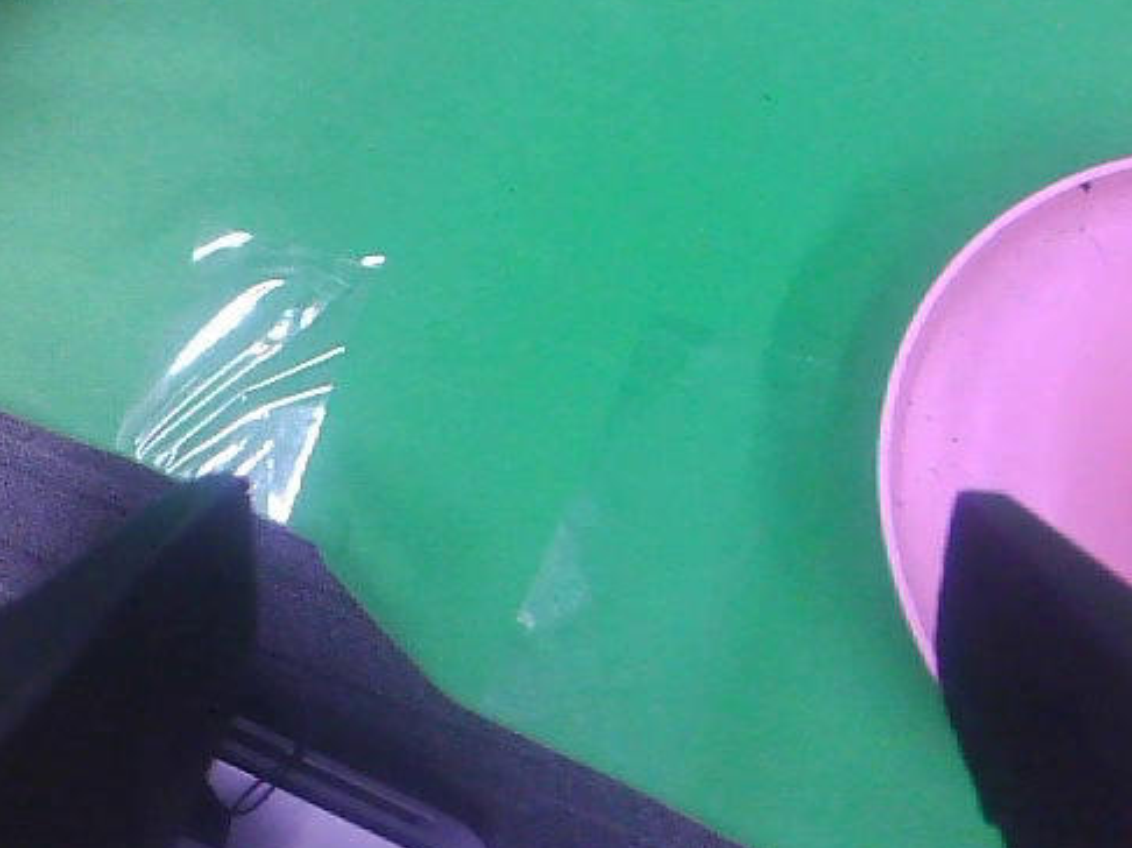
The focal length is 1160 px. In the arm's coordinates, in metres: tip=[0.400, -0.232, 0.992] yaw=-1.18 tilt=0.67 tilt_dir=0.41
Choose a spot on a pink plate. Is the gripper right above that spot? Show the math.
Pink plate: pixel (1037, 348)
Where the gripper would land: (621, 638)
Gap right in the picture ≈ 0.121 m
Gap up in the picture ≈ 0.080 m
Picture right, in the arm's axes = (cos(yaw), sin(yaw)) = (cos(-1.18), sin(-1.18)) = (0.381, -0.925)
Picture up, in the arm's axes = (-sin(yaw), cos(yaw)) = (0.925, 0.381)
Move = gap right · picture right + gap up · picture up = 0.121 · (0.381, -0.925) + 0.080 · (0.925, 0.381) = (0.120, -0.081) m
Goal = tip + move = (0.400, -0.232) + (0.120, -0.081) = (0.520, -0.313) m
Length of the move = √(0.120² + (-0.081)²) = 0.145 m
Lined up (within 0.02 m)? 0.145 ≥ 0.02, so no
